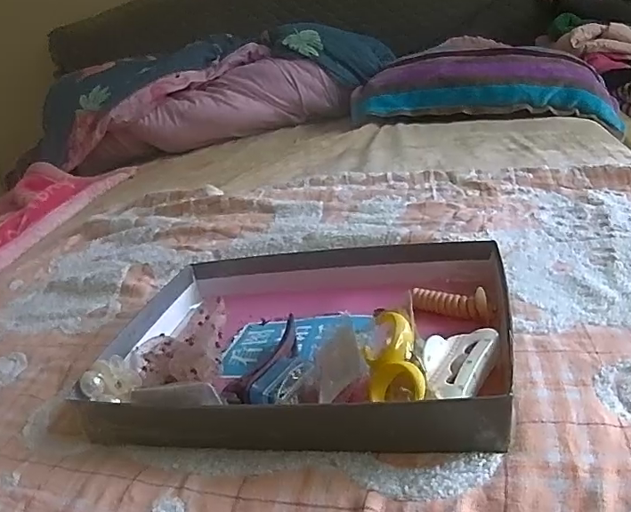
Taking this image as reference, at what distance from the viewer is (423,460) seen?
0.289 metres

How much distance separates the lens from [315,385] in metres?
0.343

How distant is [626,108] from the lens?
1364mm

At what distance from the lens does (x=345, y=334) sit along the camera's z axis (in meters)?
0.378

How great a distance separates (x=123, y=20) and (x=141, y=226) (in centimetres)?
182.1

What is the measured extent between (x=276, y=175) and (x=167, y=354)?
64.1 cm

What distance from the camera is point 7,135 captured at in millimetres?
2639

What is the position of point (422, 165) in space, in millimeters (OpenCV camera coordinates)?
(173, -154, 894)

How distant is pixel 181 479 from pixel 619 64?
1.626 metres

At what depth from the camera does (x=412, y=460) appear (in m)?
0.291

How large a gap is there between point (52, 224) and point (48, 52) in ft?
6.122

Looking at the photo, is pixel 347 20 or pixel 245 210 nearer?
pixel 245 210

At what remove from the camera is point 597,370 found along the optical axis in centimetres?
33.4

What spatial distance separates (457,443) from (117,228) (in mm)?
708

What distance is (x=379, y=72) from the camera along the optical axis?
1338mm

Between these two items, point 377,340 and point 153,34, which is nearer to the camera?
point 377,340

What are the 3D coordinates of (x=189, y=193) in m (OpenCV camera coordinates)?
(-0.213, -0.112, 0.917)

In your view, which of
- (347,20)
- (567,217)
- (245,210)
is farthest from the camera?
(347,20)

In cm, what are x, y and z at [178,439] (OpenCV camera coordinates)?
(-9.2, 11.8, 33.8)

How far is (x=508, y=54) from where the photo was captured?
121.5 cm

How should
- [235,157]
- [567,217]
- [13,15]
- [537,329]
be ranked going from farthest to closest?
[13,15] → [235,157] → [567,217] → [537,329]

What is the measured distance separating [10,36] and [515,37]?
2387 millimetres

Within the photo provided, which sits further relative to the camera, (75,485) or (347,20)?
(347,20)
